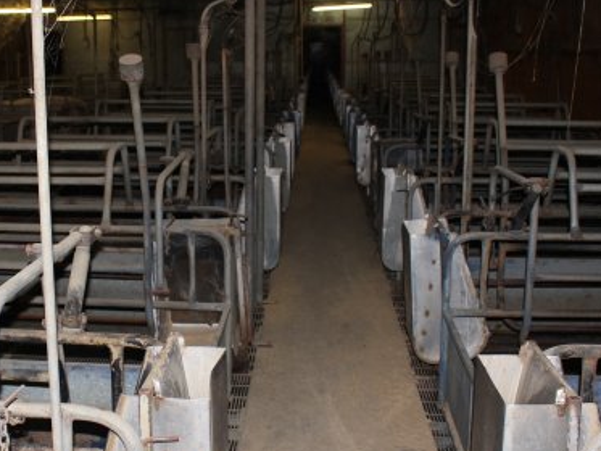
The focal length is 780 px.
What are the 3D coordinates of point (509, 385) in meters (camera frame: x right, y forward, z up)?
(0.71, 2.76, -0.55)

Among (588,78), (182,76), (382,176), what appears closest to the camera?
(382,176)

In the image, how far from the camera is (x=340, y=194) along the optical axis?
10.9m

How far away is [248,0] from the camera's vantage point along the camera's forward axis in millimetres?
5074

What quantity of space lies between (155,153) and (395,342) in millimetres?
3066

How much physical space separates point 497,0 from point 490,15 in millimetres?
550

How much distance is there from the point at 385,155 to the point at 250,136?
3.13 m

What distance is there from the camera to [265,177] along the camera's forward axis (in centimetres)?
647

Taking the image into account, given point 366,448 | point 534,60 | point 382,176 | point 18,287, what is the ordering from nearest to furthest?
point 18,287 → point 366,448 → point 382,176 → point 534,60

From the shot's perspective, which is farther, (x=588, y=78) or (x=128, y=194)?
(x=588, y=78)

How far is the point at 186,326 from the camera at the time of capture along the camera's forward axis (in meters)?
3.83

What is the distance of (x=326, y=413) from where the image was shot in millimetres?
4538

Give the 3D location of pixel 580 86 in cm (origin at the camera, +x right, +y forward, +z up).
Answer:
(402, 1166, 201)

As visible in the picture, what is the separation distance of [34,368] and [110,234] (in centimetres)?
216

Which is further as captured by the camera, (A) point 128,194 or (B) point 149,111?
(B) point 149,111

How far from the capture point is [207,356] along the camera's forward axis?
279 centimetres

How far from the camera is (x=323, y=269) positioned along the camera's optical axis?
7.41 metres

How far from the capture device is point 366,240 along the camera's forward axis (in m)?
8.47

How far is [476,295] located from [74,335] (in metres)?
2.43

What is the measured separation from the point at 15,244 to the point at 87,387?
148cm

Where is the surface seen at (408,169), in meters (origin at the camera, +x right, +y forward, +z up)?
(0.92, 6.82, 0.48)

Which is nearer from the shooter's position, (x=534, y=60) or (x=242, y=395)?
(x=242, y=395)

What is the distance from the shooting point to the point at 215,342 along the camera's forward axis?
382 centimetres
